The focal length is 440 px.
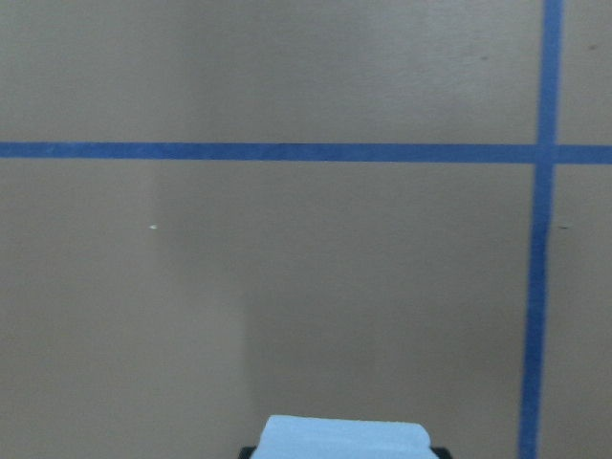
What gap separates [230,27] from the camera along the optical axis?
0.861ft

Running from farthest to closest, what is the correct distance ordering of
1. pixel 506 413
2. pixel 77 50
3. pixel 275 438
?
pixel 77 50 → pixel 506 413 → pixel 275 438

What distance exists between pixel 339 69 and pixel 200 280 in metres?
0.146

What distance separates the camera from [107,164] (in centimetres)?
26.7

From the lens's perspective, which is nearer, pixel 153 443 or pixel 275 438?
pixel 275 438

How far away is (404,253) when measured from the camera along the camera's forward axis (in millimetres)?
241

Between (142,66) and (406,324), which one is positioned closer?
(406,324)

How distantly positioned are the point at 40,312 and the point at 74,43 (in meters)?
0.168

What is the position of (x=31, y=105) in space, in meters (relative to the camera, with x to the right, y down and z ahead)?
(-0.173, -0.077, 0.277)

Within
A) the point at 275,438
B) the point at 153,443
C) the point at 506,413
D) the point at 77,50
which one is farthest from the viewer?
the point at 77,50

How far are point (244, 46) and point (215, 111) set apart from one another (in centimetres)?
4.2

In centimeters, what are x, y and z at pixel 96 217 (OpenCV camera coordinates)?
(-12.7, -0.6, 26.6)

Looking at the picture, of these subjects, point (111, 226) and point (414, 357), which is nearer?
point (414, 357)

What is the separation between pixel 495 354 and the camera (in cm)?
23.2

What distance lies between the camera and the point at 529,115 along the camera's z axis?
0.237 m

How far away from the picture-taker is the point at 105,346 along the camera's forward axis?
0.261m

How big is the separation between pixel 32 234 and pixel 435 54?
262mm

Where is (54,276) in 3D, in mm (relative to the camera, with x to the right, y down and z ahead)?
(-153, 30, 268)

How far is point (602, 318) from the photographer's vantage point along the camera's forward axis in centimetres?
22.6

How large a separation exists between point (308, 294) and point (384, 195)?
6.9cm

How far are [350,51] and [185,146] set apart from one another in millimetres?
111

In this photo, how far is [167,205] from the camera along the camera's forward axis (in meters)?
0.261

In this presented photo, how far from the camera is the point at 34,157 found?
0.274 metres
